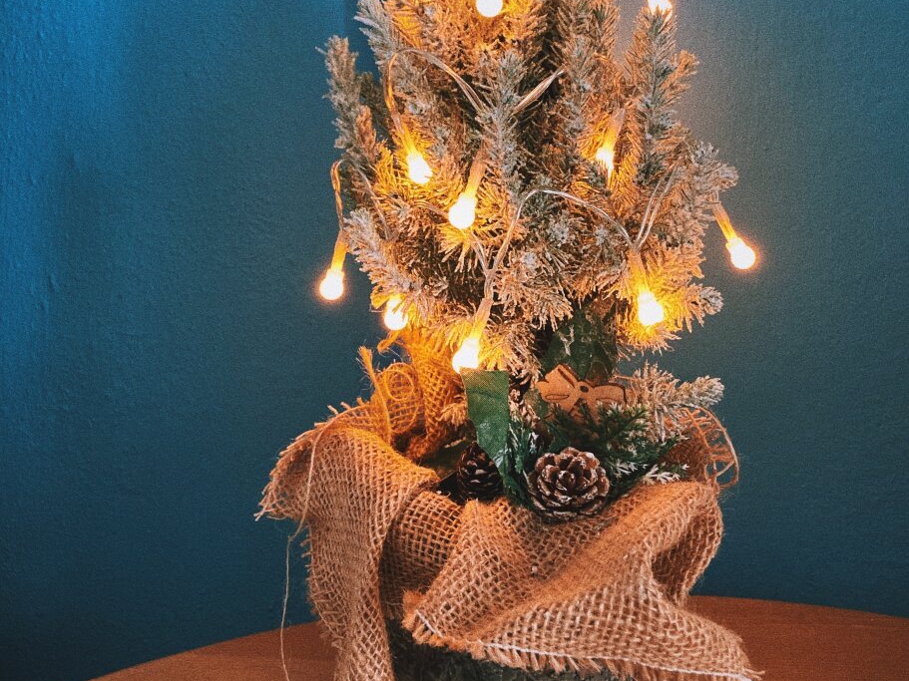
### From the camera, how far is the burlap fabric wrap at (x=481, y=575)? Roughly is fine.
0.53 m

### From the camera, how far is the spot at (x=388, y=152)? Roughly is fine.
0.61 m

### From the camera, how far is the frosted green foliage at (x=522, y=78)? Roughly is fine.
0.58 m

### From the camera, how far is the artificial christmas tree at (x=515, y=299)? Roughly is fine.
0.57 m

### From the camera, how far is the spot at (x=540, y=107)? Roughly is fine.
0.60 m

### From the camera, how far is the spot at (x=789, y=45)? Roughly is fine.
0.75 m

